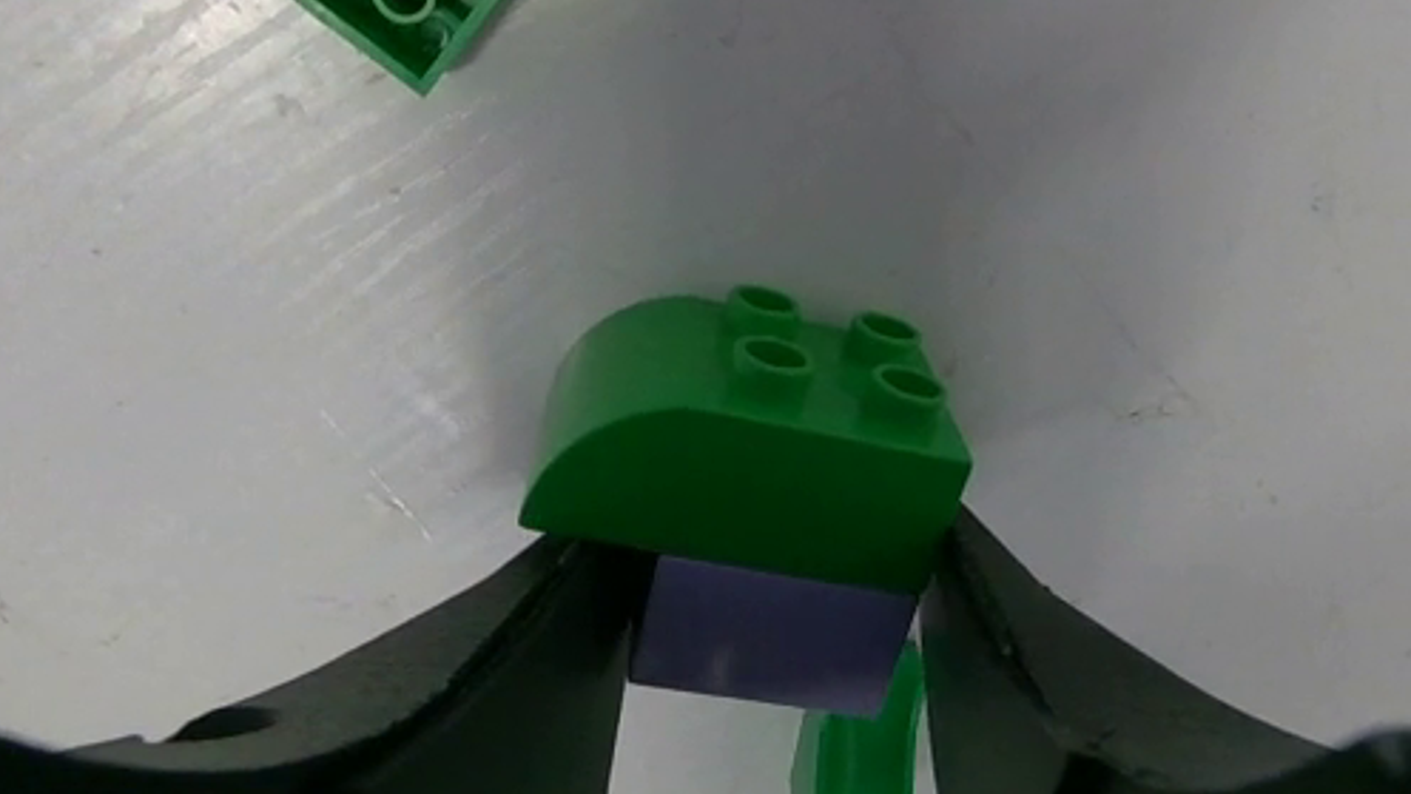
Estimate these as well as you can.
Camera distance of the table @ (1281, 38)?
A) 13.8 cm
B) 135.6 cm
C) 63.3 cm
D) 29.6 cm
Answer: A
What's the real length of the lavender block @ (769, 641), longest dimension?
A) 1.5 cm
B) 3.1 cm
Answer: B
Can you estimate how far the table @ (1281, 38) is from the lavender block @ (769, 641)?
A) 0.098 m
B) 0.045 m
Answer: A
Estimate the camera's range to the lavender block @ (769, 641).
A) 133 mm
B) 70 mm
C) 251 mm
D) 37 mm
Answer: A
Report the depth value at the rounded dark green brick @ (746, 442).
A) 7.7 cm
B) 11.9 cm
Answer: B
